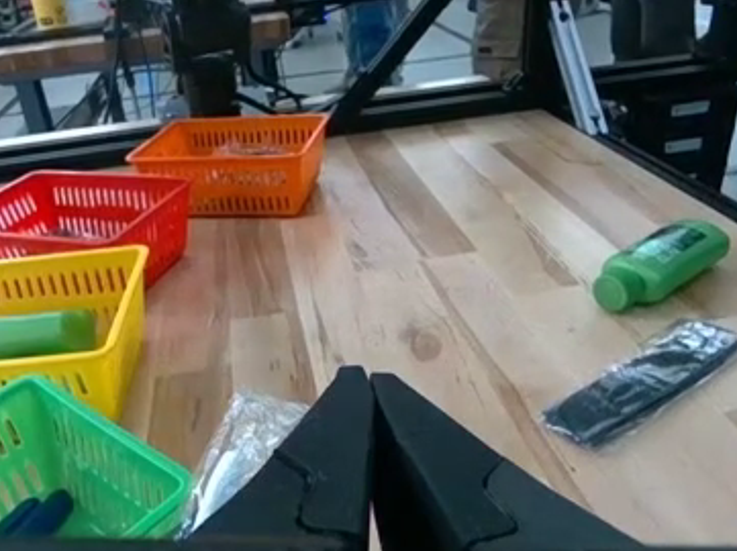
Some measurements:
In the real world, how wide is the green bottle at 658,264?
Approximately 1.6 in.

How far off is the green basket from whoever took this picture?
Approximately 12.9 in.

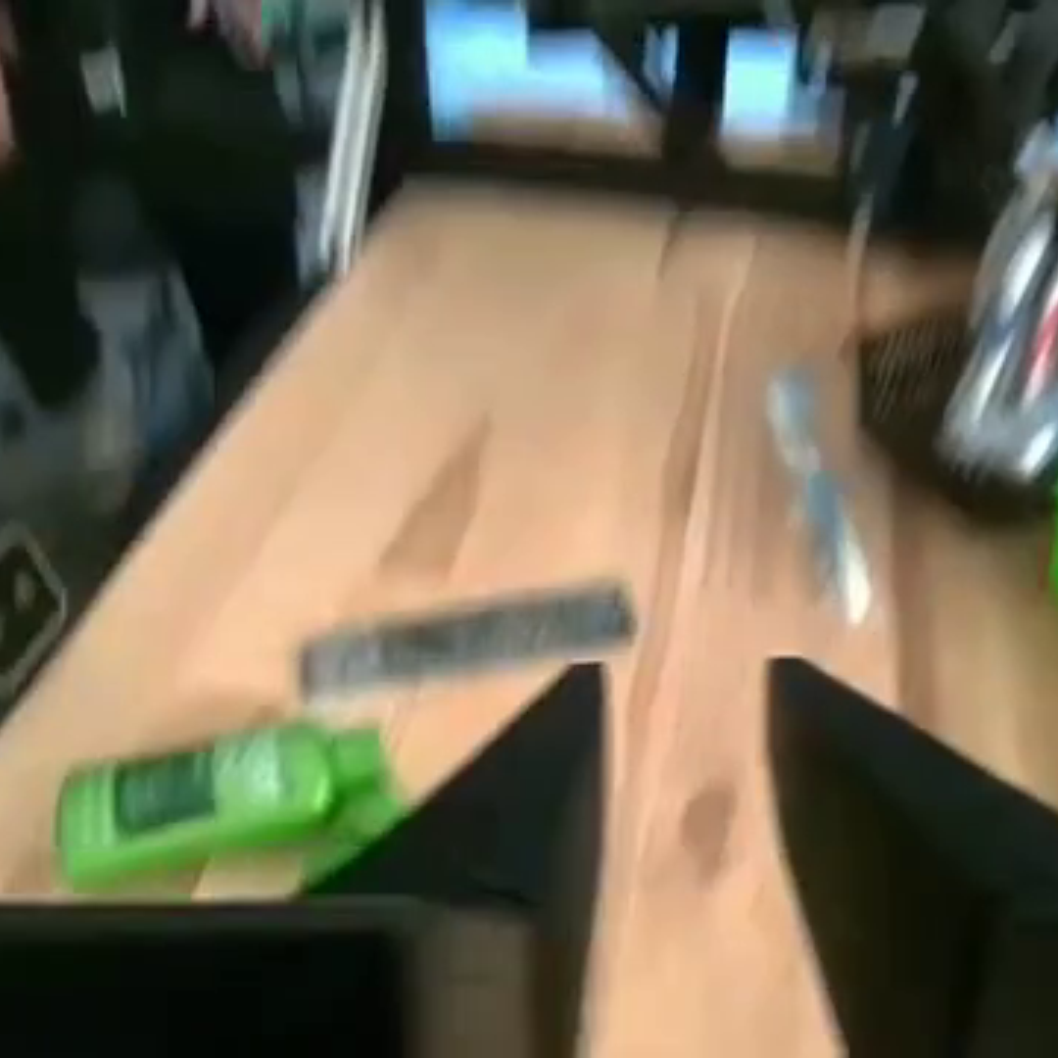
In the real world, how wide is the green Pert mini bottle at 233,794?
Approximately 1.4 in.

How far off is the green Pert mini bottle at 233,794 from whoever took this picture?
Approximately 11.9 in.

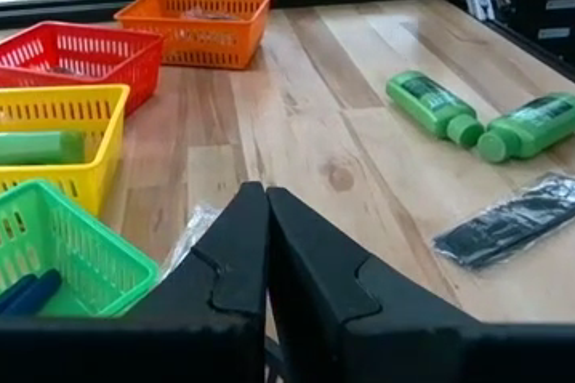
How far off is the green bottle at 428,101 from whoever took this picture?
Approximately 19.1 in.

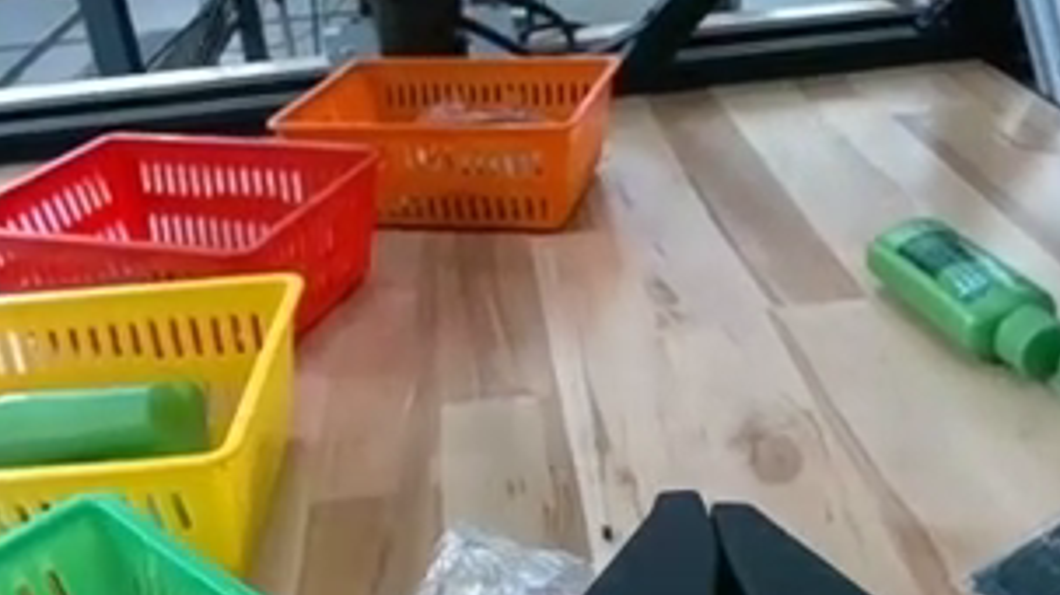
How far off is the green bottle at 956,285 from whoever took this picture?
Approximately 19.4 in.

